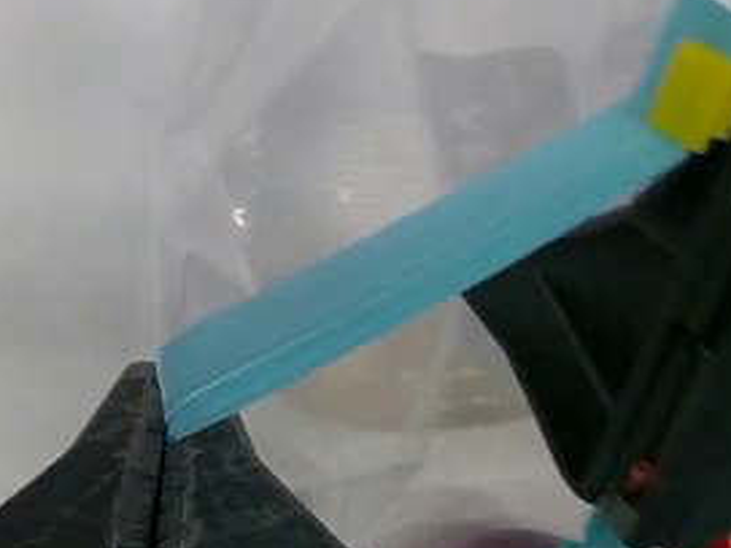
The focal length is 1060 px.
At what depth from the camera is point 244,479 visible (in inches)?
3.93

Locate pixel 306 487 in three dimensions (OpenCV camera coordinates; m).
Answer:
(-0.021, 0.073, 0.364)

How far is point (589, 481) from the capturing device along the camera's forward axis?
8.87 inches

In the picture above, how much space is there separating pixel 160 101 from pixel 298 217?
61 mm

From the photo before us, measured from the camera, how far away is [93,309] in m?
0.340

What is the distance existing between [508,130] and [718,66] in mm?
207

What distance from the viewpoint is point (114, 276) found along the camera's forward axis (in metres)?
0.342

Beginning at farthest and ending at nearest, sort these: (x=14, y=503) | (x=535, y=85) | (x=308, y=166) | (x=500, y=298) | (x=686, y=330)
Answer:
(x=535, y=85)
(x=308, y=166)
(x=500, y=298)
(x=686, y=330)
(x=14, y=503)

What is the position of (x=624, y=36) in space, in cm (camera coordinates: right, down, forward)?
(9.4, -8.8, 40.6)

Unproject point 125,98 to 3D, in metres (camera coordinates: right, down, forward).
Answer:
(-0.080, -0.058, 0.342)

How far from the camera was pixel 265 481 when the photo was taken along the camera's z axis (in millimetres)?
100

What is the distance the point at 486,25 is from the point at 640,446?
0.715 ft

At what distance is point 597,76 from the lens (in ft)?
1.322

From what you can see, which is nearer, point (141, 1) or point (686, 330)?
point (686, 330)

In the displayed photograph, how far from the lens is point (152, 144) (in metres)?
0.345

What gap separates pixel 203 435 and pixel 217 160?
0.249m

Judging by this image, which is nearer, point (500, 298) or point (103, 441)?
point (103, 441)

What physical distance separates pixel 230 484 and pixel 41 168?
0.257m

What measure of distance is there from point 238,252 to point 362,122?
64 millimetres

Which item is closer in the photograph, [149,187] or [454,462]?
[149,187]

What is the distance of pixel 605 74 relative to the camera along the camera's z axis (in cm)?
40.4

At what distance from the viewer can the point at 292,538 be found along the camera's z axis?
0.285 ft

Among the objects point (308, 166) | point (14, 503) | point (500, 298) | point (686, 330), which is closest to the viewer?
point (14, 503)
